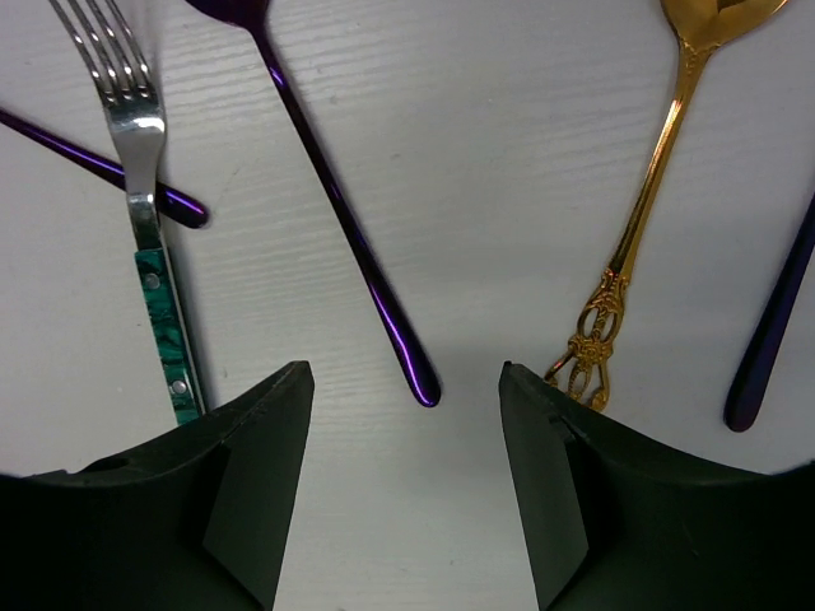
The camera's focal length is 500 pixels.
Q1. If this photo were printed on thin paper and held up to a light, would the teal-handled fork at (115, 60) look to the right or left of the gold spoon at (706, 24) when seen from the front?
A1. Left

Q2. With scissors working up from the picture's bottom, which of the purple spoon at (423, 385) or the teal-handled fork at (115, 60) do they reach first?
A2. The purple spoon

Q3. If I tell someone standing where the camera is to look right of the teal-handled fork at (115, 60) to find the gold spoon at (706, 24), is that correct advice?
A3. Yes

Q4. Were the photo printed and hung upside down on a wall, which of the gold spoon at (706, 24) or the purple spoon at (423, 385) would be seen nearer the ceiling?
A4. The purple spoon

